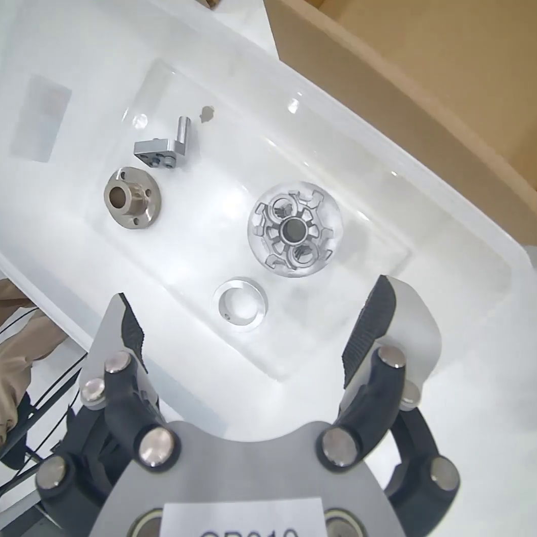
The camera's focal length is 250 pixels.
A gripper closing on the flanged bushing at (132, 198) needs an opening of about five centimetres.
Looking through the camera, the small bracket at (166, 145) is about nineteen centimetres away.
